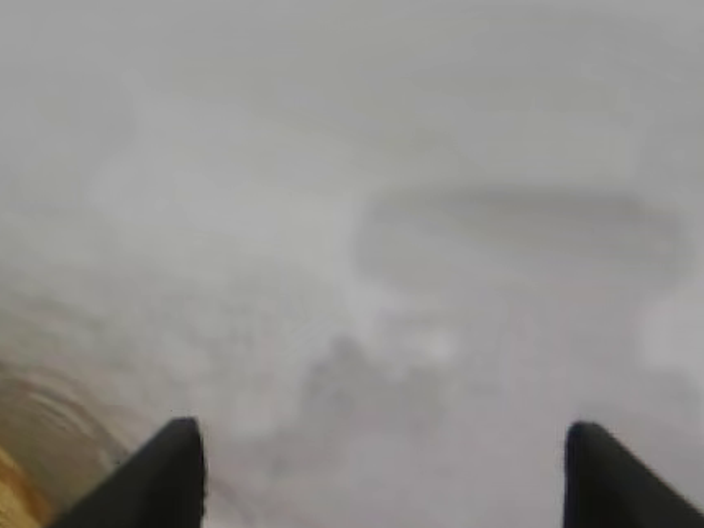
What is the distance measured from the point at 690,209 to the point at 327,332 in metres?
0.12

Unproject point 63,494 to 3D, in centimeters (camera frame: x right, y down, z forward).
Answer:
(-9.4, 7.6, 28.2)

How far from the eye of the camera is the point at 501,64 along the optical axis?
0.27m

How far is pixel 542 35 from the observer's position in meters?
0.26

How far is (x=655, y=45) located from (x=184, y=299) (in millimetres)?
170

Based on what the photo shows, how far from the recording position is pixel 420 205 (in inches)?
10.53

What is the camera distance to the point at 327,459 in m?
0.27

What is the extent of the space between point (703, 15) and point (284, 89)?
13.3 cm

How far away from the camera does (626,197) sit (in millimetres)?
256

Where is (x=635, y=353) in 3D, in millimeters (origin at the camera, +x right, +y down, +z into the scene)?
(86, 27, 252)

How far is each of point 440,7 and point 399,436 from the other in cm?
13.8

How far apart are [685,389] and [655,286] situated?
0.105ft

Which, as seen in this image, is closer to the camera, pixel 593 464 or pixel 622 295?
pixel 593 464

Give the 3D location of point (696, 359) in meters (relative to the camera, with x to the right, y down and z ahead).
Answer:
(0.103, 0.029, 0.248)

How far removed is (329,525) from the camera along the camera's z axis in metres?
0.27

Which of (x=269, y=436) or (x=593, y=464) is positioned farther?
(x=269, y=436)

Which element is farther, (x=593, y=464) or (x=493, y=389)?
(x=493, y=389)

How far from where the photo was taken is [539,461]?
0.26 m

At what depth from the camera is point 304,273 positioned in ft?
0.90

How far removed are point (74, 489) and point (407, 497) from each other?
0.361 ft

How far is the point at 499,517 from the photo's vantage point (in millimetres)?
256
